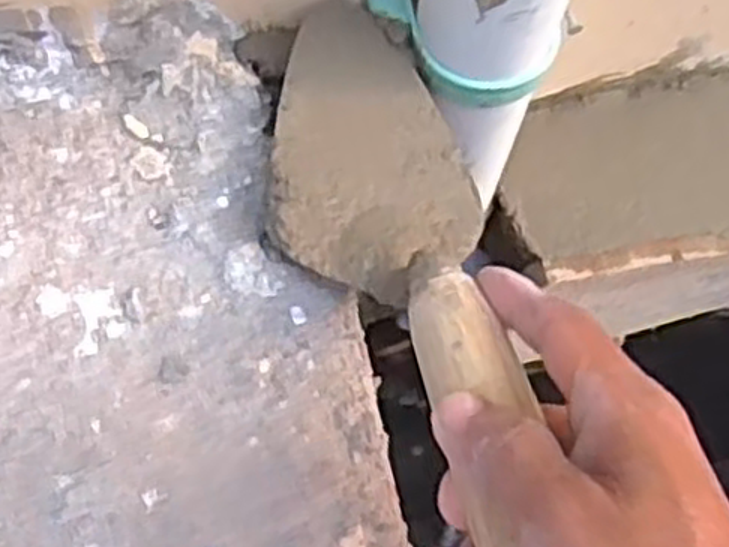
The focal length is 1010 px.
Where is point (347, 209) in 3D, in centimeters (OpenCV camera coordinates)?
(-0.8, -2.6, 41.1)

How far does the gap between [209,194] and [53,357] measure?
0.092 meters

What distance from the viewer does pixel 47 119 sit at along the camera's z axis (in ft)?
1.331

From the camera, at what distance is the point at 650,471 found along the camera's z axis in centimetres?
26.8

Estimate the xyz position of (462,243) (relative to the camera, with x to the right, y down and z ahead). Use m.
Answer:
(0.039, -0.013, 0.419)

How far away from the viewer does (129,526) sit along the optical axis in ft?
1.191

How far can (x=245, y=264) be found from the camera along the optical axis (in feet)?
1.327

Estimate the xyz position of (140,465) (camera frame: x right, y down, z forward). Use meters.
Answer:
(-0.083, 0.070, 0.370)

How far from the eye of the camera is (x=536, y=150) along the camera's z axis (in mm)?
585

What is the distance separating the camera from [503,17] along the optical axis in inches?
15.65

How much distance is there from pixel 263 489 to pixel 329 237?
0.330 feet

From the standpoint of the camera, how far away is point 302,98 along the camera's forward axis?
420mm

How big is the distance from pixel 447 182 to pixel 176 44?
0.426 ft

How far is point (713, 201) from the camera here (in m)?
0.584

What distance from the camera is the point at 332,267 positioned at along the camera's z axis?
39.8cm

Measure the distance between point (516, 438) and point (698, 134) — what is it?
1.215 feet

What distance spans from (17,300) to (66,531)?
8.9 centimetres

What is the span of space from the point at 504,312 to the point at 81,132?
0.192 m
